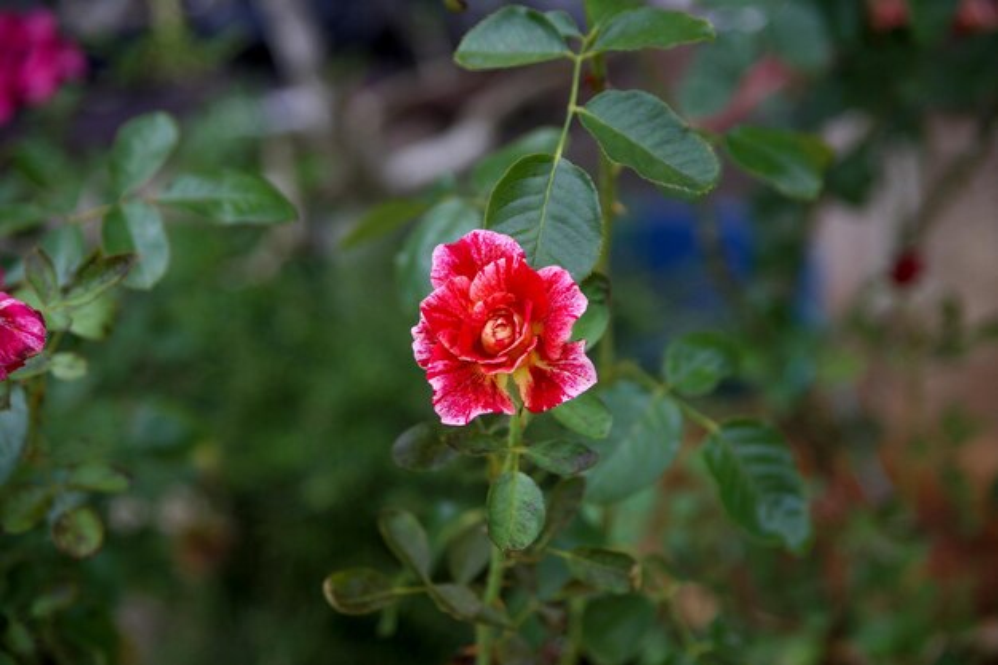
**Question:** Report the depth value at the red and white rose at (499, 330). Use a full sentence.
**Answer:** The depth of the red and white rose at (499, 330) is 23.4 inches.

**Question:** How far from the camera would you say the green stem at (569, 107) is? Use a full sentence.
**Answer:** The camera is separated from the green stem at (569, 107) by 25.4 inches.

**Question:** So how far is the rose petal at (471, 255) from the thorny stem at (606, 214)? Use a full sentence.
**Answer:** The straight-line distance between the rose petal at (471, 255) and the thorny stem at (606, 214) is 4.7 inches.

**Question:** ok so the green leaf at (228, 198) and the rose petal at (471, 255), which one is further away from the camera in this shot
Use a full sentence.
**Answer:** Between the rose petal at (471, 255) and the green leaf at (228, 198), the one that lies farther from the camera is the green leaf.

